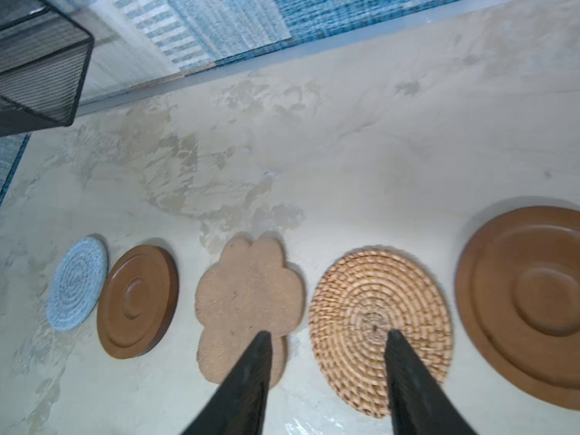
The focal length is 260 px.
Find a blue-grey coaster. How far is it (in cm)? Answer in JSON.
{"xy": [79, 276], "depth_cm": 33.3}
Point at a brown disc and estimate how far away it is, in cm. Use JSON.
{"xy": [568, 313], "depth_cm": 15.9}
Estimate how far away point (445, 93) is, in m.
0.23
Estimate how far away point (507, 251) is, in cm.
17.7
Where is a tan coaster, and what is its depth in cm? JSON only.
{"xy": [375, 294], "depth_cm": 20.2}
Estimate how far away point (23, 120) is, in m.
0.30
